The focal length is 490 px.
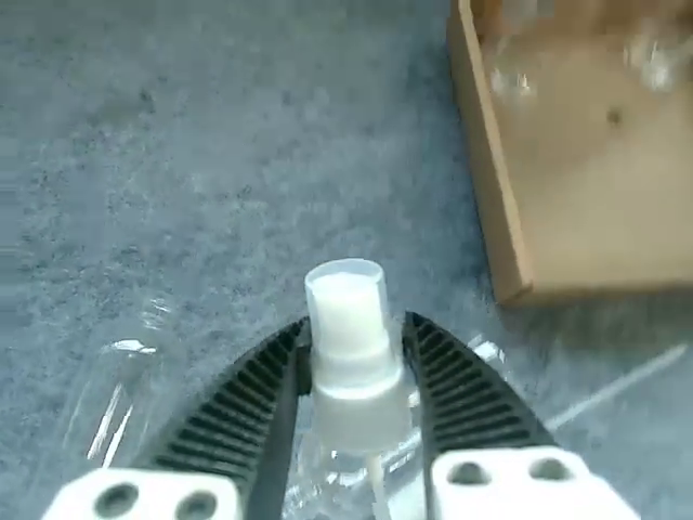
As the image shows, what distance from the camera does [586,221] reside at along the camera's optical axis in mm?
246

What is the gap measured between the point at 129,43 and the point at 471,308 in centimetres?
23.7

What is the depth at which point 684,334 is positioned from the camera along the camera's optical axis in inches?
9.17

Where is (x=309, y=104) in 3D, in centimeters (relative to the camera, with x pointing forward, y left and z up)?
(26.6, 2.0, 8.4)

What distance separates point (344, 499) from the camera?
0.707ft

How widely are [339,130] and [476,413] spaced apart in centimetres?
19.8

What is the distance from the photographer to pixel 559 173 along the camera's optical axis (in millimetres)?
252

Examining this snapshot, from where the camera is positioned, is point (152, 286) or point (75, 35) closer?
point (152, 286)

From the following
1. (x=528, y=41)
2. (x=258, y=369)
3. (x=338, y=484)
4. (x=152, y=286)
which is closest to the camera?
(x=258, y=369)

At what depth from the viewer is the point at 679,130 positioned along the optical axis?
257 millimetres

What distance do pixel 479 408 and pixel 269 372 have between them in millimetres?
45

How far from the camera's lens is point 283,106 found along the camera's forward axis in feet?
0.87

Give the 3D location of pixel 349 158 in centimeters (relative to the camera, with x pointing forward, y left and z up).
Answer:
(25.7, -0.2, 5.3)

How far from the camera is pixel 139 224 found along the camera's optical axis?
25.0cm

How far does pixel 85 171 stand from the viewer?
0.26 meters

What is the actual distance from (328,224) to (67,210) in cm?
13.4

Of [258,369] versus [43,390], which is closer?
[258,369]

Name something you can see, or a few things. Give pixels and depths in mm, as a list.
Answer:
- box wall (487, 163): 222 mm
